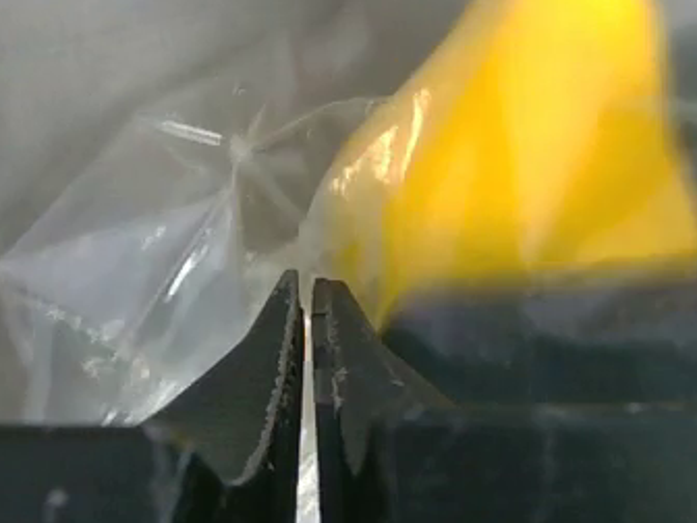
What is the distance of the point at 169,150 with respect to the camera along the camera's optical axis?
0.165 meters

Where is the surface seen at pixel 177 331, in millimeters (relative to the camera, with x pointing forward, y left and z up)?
(171, 36, -14)

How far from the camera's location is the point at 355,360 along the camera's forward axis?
10.5 cm

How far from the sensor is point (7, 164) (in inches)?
5.86

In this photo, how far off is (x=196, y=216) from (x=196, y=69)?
0.100 ft

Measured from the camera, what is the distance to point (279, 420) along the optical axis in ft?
0.283

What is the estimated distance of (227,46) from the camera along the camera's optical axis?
169 millimetres

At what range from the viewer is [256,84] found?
0.173 metres

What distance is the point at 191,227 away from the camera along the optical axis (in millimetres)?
169

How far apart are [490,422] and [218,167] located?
0.142 m

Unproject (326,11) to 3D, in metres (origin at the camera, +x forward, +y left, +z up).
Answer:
(0.180, 0.005, 0.056)

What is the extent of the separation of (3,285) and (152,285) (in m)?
0.029

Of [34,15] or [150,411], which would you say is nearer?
[34,15]

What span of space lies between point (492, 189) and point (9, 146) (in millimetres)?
89

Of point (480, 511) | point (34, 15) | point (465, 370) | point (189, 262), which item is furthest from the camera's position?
point (189, 262)

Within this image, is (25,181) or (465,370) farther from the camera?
(25,181)

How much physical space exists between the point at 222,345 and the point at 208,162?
0.039 meters

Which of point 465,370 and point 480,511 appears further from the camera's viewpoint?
point 465,370

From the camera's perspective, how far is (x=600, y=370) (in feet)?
0.376

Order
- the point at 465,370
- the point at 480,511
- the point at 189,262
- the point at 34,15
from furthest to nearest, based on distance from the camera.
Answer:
1. the point at 189,262
2. the point at 34,15
3. the point at 465,370
4. the point at 480,511

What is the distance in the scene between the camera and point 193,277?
0.171 m

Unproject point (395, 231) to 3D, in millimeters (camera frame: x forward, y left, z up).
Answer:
(152, -9, 6)

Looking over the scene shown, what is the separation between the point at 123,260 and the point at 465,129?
0.072 metres
